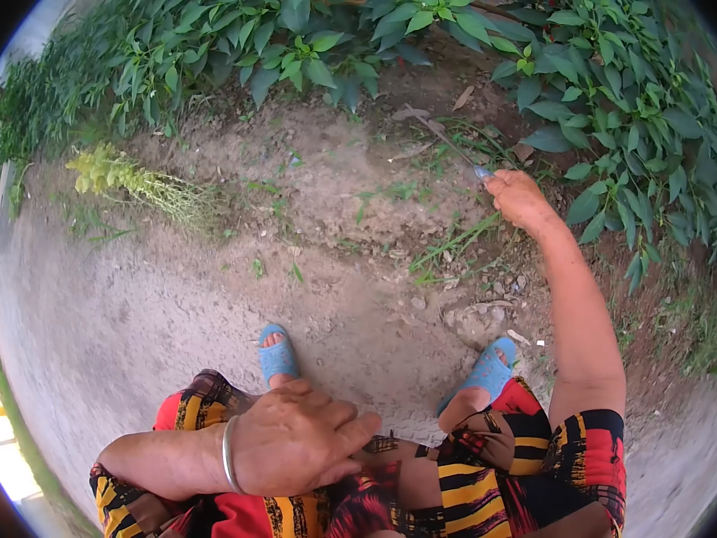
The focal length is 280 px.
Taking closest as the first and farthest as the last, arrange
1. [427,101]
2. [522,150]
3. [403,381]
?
1. [522,150]
2. [427,101]
3. [403,381]

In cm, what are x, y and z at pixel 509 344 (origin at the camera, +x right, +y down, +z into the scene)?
(33.3, 16.7, 52.7)

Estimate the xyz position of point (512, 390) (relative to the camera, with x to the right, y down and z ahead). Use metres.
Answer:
(0.216, 0.172, 0.317)

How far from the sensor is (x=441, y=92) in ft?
1.667

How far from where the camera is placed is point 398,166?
490 millimetres

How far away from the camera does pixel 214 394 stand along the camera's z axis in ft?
0.911

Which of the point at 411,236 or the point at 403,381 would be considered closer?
the point at 411,236

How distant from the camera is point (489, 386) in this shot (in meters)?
0.489

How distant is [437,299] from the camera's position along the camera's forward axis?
0.561m

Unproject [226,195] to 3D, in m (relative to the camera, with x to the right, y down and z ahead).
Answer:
(-0.297, -0.164, 0.556)

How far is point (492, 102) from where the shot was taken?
1.608 ft

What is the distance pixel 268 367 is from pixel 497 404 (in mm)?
480

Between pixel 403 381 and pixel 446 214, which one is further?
pixel 403 381

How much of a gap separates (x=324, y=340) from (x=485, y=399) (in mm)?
379

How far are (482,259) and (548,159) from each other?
27.4cm

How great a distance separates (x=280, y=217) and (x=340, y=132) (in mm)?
222

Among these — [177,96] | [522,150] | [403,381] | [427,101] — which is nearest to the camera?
[177,96]

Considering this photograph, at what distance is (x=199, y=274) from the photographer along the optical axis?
0.659 meters

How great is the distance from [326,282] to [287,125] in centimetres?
35.1

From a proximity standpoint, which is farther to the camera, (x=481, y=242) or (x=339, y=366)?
(x=339, y=366)

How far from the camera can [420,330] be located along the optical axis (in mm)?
570

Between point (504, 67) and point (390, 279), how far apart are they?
0.449 meters

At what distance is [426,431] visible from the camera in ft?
1.895
